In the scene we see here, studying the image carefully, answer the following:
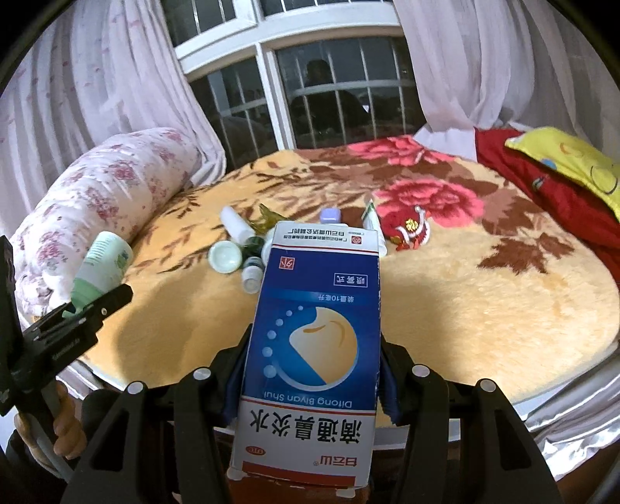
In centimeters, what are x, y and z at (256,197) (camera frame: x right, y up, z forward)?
(-12.2, 15.7, 49.3)

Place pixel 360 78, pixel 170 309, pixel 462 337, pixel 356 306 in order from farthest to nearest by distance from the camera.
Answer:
pixel 360 78 → pixel 170 309 → pixel 462 337 → pixel 356 306

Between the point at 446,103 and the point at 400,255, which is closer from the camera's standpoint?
the point at 400,255

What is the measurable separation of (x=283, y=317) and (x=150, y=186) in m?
0.600

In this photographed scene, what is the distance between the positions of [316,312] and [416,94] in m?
0.861

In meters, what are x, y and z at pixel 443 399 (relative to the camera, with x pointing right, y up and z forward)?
(0.042, -0.042, 0.060)

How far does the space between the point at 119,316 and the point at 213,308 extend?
169 millimetres

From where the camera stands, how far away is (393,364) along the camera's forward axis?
81mm

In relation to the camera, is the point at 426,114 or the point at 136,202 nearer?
the point at 136,202

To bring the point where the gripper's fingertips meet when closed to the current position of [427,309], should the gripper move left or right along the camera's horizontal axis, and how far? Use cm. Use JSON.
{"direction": "right", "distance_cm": 9.3}

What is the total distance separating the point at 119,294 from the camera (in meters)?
0.151

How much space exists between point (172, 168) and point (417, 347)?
0.720m

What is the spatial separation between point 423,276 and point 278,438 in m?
0.201

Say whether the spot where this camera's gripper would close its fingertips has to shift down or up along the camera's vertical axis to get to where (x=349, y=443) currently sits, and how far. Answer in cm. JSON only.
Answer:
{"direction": "down", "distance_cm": 2.3}

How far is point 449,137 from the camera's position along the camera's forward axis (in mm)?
494

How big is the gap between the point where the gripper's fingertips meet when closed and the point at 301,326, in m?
0.045

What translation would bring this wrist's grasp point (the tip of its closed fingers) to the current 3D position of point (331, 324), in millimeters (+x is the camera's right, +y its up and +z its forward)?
(6, 16, -42)

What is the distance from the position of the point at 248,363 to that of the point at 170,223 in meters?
0.519

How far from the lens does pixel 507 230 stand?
273 millimetres

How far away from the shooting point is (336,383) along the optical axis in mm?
76

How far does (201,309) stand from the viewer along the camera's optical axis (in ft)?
0.751

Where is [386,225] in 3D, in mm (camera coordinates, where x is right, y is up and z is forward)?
(92, 54, 286)

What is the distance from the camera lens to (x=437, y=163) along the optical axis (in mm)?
478

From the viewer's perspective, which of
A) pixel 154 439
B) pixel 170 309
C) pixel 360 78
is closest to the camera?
pixel 154 439

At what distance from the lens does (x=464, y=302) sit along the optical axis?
170 millimetres

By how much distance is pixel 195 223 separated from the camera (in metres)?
0.450

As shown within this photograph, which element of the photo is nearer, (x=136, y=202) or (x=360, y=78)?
(x=136, y=202)
